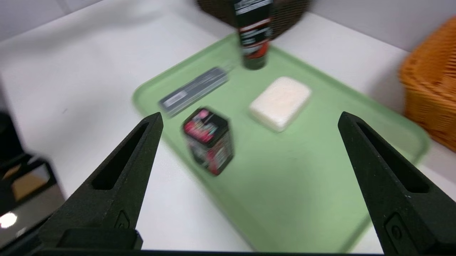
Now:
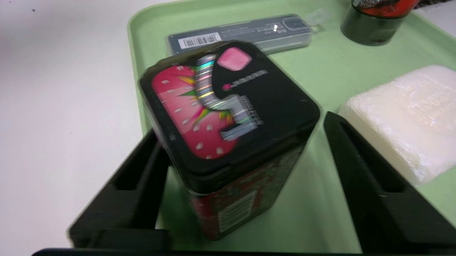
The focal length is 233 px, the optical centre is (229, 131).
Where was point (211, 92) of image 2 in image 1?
[199, 124]
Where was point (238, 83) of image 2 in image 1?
[204, 119]
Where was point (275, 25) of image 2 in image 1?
[209, 76]
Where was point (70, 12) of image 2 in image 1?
[93, 104]
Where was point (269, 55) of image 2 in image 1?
[210, 92]
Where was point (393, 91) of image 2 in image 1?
[265, 95]
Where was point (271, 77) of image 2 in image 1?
[212, 115]
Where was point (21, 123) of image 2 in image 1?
hidden
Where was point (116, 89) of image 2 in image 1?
hidden
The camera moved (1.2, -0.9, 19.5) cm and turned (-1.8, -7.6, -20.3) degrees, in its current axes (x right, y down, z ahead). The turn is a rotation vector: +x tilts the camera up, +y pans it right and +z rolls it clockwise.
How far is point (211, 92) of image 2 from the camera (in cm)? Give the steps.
Match in image 1: (199, 124)
Lens distortion: small
With the camera's turn undone = (199, 124) rotated by (1.8, 7.6, 20.3) degrees = (235, 112)
Parallax in x = 235 - 211 = 24 px
Pixels from centre = 235 - 229 = 6 px
Depth = (focal length × move right - pixels from centre × move ahead) / parallax = (233 × 1.2 - 6 × 19.5) / 24 = (279.6 - 117) / 24 = 162.6 / 24 = 6.8 cm
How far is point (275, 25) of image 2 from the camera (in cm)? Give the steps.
Match in image 1: (209, 76)
Lens distortion: small
With the camera's turn undone = (209, 76) rotated by (1.8, 7.6, 20.3) degrees = (261, 70)
Parallax in y = 70 - 25 = 45 px
Pixels from centre = 70 - 131 = -61 px
Depth = (focal length × move down - pixels from centre × move ahead) / parallax = (233 × (-0.9) - (-61) × 19.5) / 45 = (-209.7 - (-1189.5)) / 45 = 979.8 / 45 = 21.8 cm
